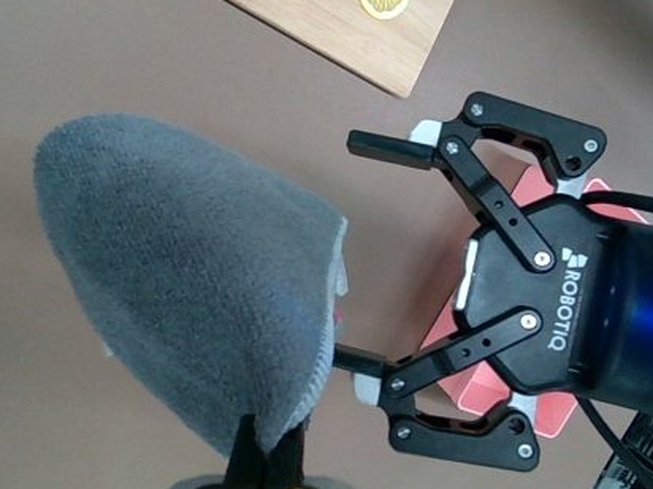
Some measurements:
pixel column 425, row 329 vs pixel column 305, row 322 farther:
pixel column 425, row 329
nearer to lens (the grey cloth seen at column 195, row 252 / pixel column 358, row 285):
grey cloth seen at column 195, row 252
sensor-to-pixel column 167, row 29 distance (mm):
518
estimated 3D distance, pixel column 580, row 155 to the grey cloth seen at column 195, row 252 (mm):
173
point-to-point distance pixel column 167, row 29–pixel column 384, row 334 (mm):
459
